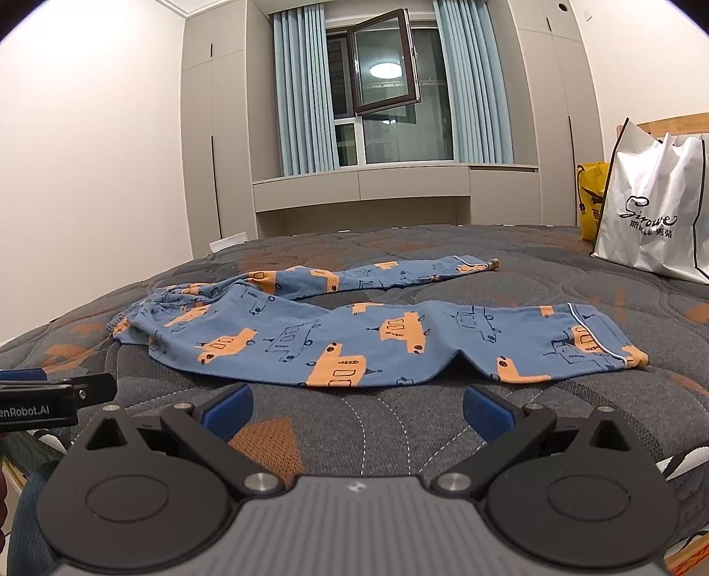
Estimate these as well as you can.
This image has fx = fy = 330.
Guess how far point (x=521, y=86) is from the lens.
166.2 cm
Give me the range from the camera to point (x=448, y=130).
246.3 cm
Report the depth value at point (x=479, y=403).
11.1 cm
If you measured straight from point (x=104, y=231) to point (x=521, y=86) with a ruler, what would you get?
275.0 cm
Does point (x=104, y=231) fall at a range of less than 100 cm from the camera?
No
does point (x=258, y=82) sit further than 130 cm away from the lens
Yes
